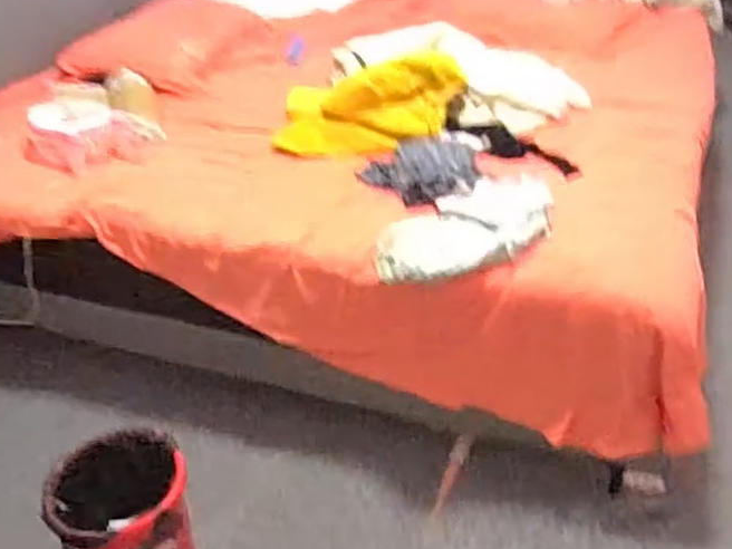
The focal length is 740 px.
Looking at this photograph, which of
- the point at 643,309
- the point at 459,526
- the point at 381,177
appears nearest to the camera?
the point at 643,309

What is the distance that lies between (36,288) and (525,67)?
1.524 metres

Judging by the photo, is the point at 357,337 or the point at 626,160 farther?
the point at 626,160

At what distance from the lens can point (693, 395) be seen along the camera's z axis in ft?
4.713

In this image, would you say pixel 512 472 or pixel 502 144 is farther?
pixel 502 144

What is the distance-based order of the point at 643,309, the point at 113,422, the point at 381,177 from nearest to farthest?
the point at 643,309
the point at 381,177
the point at 113,422

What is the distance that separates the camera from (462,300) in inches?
60.34

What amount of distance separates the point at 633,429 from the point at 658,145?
0.826 metres

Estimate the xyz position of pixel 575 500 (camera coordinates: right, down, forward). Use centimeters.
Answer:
(46.5, 50.1, 159.8)

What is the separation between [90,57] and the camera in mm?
2405

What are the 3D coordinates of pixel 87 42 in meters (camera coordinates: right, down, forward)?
(-0.905, -0.753, 2.484)

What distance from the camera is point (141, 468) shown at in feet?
4.898

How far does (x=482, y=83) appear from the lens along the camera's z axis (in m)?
2.242

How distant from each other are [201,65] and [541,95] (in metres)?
1.119

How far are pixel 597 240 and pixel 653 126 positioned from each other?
63.9 centimetres

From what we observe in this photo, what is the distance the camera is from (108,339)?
2022 millimetres

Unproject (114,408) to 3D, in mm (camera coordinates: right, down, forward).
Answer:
(-676, 363, 1998)

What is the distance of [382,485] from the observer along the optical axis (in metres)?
1.699

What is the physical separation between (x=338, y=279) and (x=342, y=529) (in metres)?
0.551

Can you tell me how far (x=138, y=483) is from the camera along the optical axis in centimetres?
149.0

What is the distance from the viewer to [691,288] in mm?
1430

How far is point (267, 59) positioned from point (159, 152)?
698 millimetres

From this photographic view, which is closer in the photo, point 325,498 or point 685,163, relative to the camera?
point 325,498
